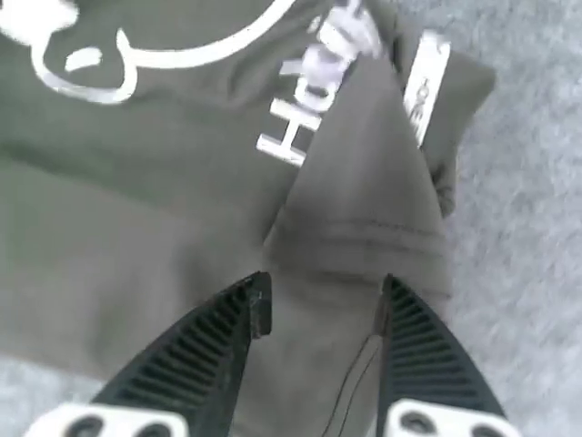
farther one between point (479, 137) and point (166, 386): Point (479, 137)
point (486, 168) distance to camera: 163 mm
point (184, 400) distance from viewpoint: 81 mm
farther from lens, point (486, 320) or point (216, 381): Point (486, 320)
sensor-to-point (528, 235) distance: 171 mm
